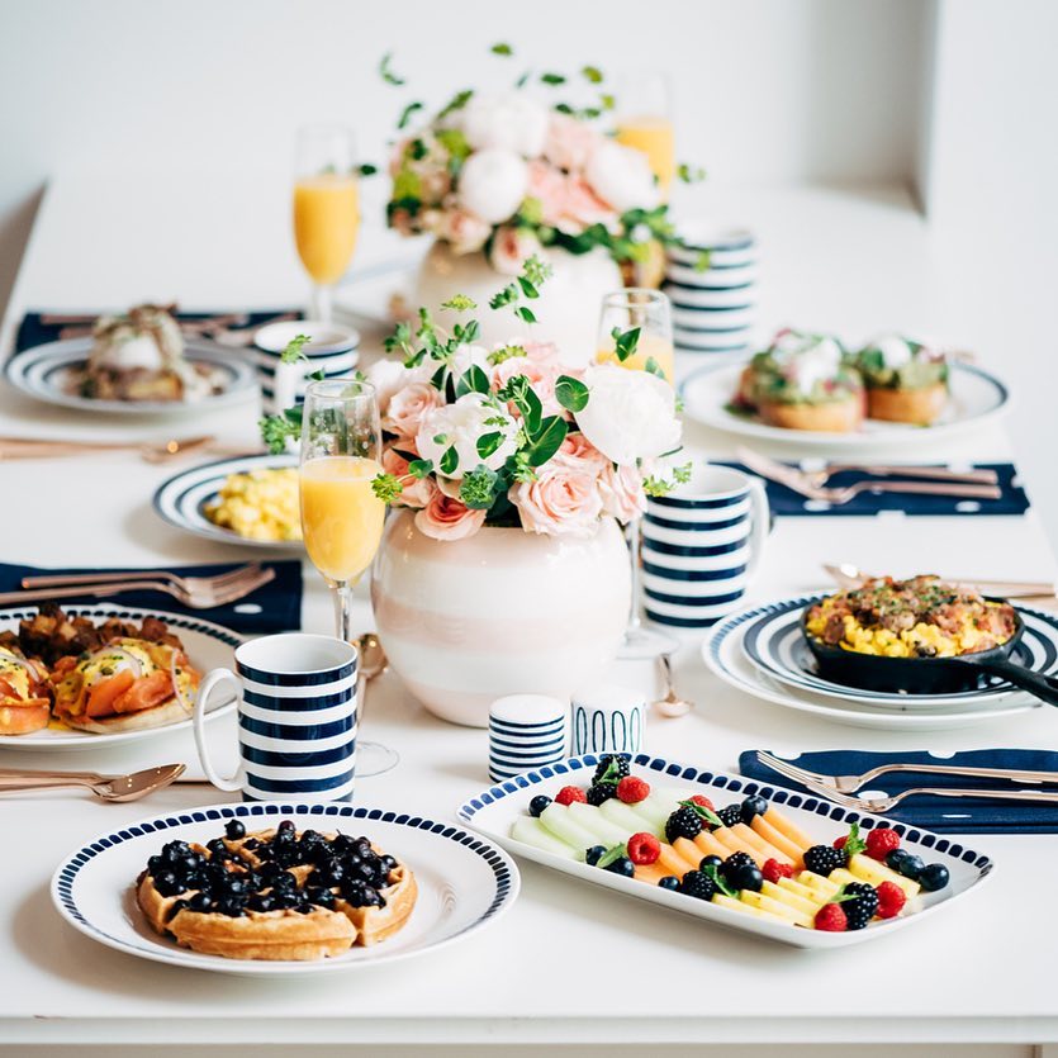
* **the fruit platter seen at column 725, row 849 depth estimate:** 153.0cm
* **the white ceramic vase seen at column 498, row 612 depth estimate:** 172.1cm
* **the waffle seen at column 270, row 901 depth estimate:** 144.8cm
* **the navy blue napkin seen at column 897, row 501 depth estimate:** 219.0cm
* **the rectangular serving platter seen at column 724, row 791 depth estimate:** 162.0cm
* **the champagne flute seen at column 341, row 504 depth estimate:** 170.4cm
